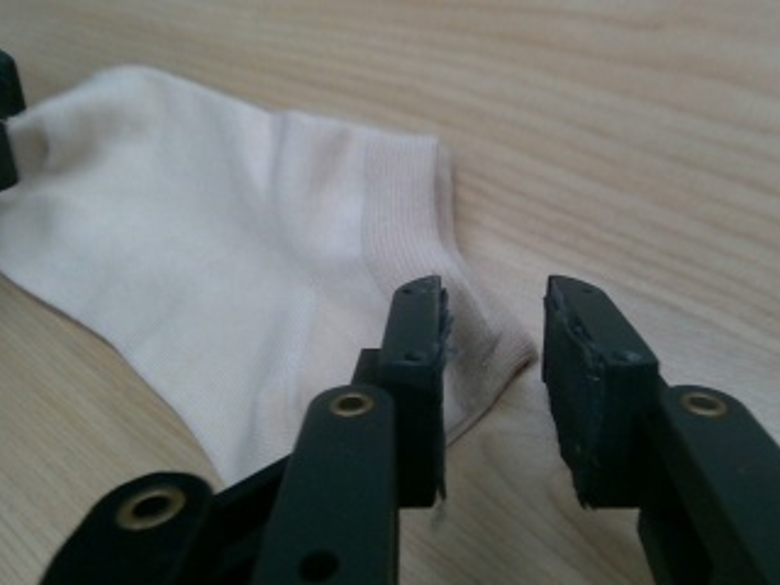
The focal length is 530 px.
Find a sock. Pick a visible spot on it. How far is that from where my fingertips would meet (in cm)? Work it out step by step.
Where the fingertips would meet: pixel (494, 323), depth: about 11.2 cm
Sock: pixel (205, 266), depth: about 15.1 cm
Ahead = object depth - fingertip depth = 15.1 - 11.2 = 3.9 cm
Right of the fingertips: about -7.9 cm
Down from the fingertips: about -1.4 cm
Total distance = sqrt(ahead^2 + right^2 + down^2) = sqrt(3.9^2 + (-7.9)^2 + (-1.4)^2) = 8.9 cm
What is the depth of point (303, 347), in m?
0.124
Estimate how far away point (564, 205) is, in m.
0.135
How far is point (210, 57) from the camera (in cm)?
20.4
